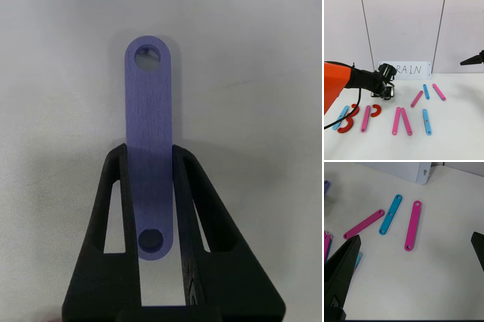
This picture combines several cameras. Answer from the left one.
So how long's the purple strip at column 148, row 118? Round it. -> 0.09 m
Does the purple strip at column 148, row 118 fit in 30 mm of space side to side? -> yes
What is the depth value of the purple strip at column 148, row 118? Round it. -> 0.11 m
